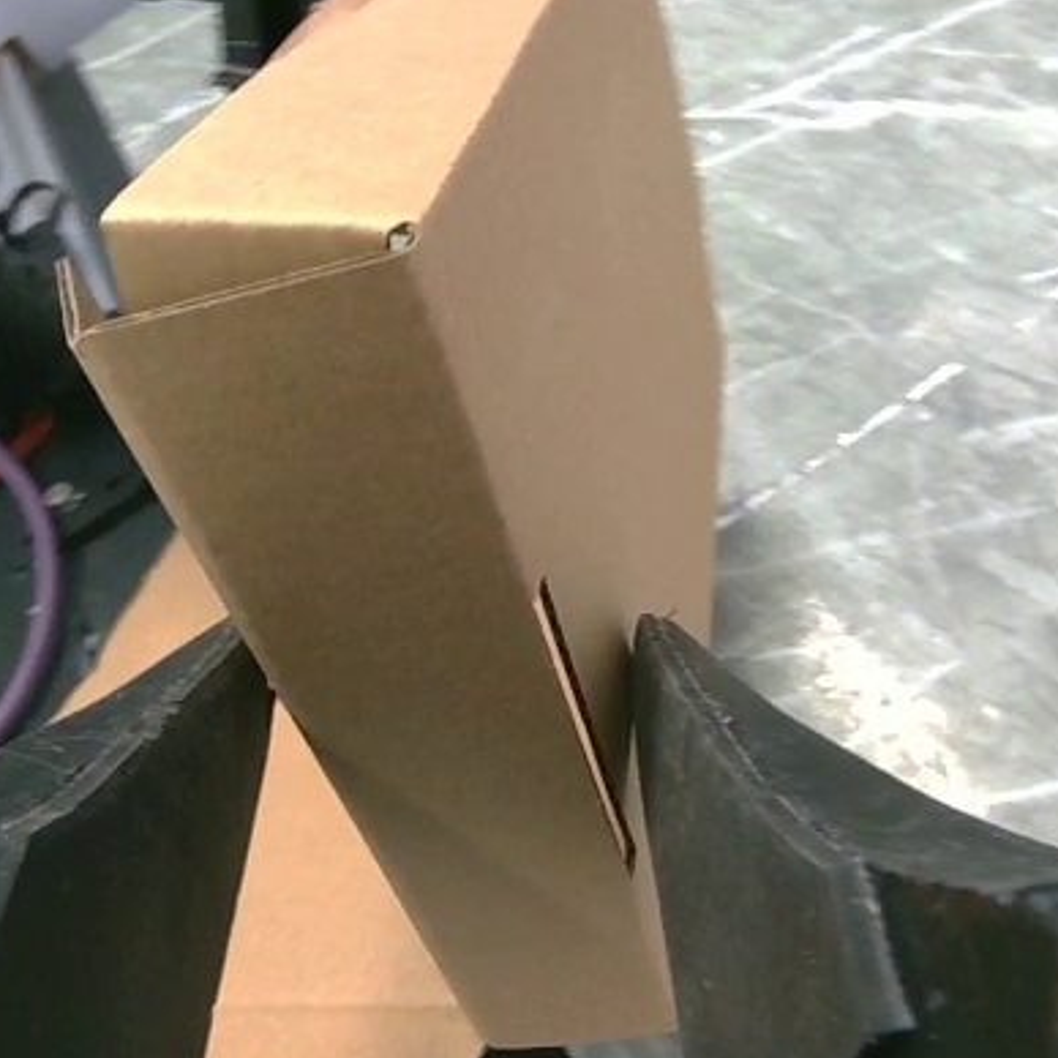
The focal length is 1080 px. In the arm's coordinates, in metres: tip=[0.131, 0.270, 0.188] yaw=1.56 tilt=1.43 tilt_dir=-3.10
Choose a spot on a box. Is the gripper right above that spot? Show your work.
Box: at (407, 358)
Where the gripper would land: (447, 642)
Gap right in the image ≈ 0.020 m (as if seen from straight overhead; perspective puts the point's pixel left of the landing spot)
Gap up in the image ≈ 0.001 m
Image right, in the arm's axes = (cos(yaw), sin(yaw)) = (cos(1.56), sin(1.56)) = (0.011, 1.000)
Image up, in the arm's axes = (-sin(yaw), cos(yaw)) = (-1.000, 0.011)
Move = gap right * image right + gap up * image up = 0.020 * (0.011, 1.000) + 0.001 * (-1.000, 0.011) = (-0.001, 0.020) m
Goal = tip + move = (0.131, 0.270) + (-0.001, 0.020) = (0.130, 0.290) m
Length of the move = sqrt((-0.001)^2 + 0.020^2) = 0.02002 m
Lined up (within 0.02 m)? 0.02002 >= 0.02, so no
